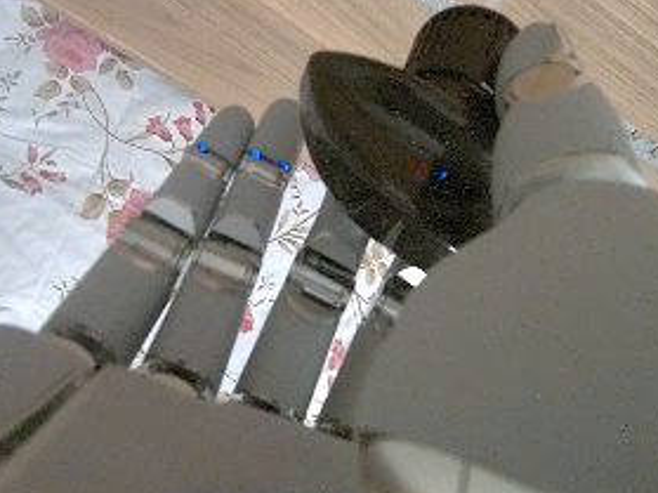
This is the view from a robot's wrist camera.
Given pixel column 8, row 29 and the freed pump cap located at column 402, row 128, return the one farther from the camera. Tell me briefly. Pixel column 8, row 29, by depth.
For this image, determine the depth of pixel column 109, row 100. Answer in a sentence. It's 55.7 centimeters away.
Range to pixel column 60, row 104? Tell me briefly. Somewhere near 53.6 centimeters.
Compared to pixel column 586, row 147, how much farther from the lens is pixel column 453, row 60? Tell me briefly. 3.6 centimeters behind.
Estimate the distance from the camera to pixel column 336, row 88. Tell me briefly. Approximately 11.6 centimeters.
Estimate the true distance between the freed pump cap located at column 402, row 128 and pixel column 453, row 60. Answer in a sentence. That's roughly 2.2 centimeters.
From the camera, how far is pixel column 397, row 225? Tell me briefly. Approximately 11.3 centimeters.
